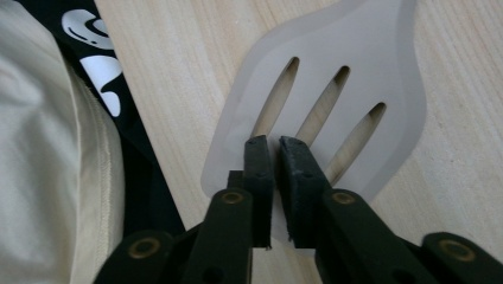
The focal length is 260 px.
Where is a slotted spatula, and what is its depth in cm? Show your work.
Position in the image: (328, 89)
Opposite edges: (227, 96), (425, 100)
Apparent size = √((425 - 227)² + (100 - 96)²) = 198 px
Real size ≈ 8.4 cm
Depth = focal length · real size / apparent size = 260 · 8.4 / 198 = 11.0 cm
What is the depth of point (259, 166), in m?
0.078
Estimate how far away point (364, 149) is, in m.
0.109
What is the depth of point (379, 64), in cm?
10.8
